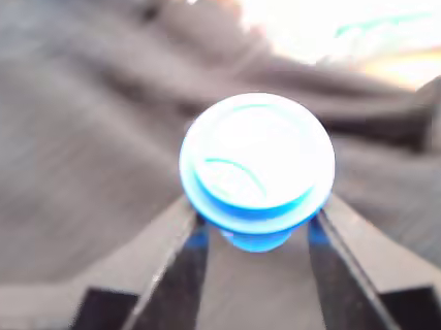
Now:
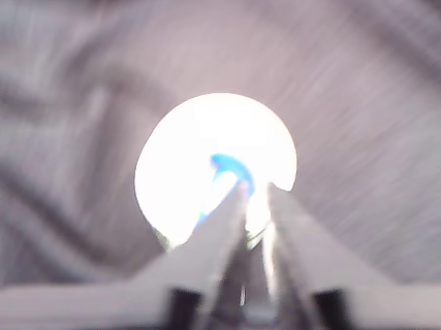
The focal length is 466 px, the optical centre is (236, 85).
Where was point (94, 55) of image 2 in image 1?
out of view
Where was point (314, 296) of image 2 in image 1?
on the gripper
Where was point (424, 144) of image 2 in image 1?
out of view
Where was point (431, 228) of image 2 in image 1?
out of view
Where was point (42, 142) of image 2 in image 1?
out of view
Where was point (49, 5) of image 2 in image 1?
out of view
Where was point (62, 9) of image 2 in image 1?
out of view
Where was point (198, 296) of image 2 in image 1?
on the gripper
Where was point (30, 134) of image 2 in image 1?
out of view
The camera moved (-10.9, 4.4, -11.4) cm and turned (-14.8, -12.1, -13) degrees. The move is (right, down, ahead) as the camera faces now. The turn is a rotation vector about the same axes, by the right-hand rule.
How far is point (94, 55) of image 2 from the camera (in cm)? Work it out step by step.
In image 1: out of view, so can't triangulate
Depth ≈ 37.5 cm
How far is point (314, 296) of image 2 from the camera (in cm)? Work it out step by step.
In image 1: it moves with the camera, so can't triangulate
Depth ≈ 7.7 cm
